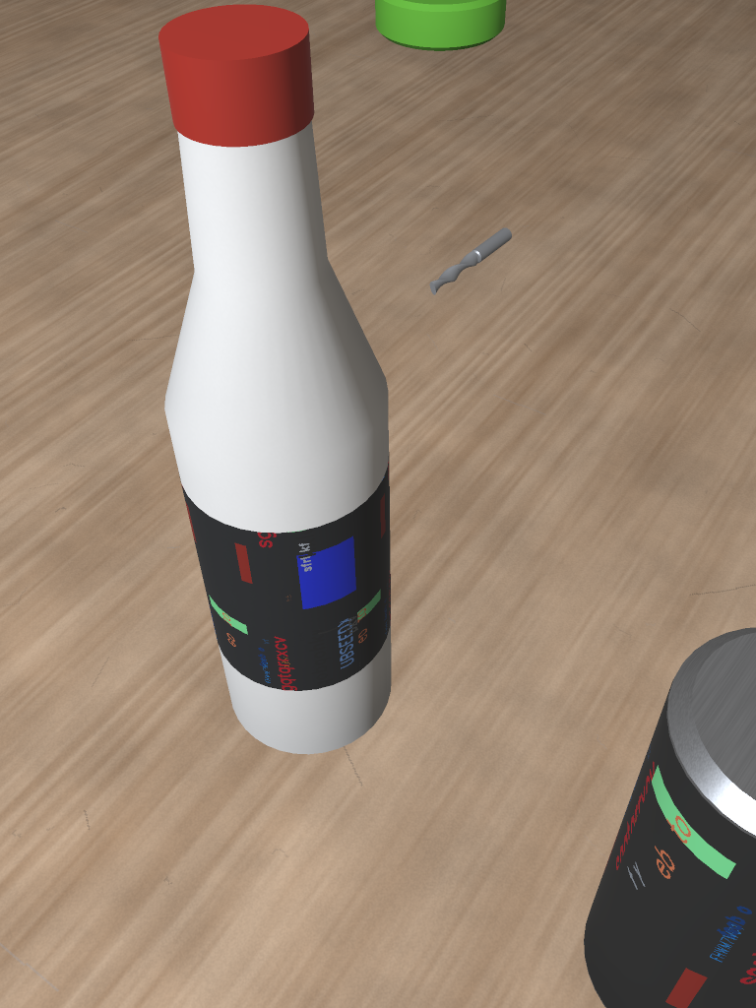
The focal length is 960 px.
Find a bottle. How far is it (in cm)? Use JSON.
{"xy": [276, 394], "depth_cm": 23.0}
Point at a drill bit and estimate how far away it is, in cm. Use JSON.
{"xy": [472, 258], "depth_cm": 54.9}
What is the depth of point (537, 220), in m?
0.588
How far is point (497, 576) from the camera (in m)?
0.392
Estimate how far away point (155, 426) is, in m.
0.460
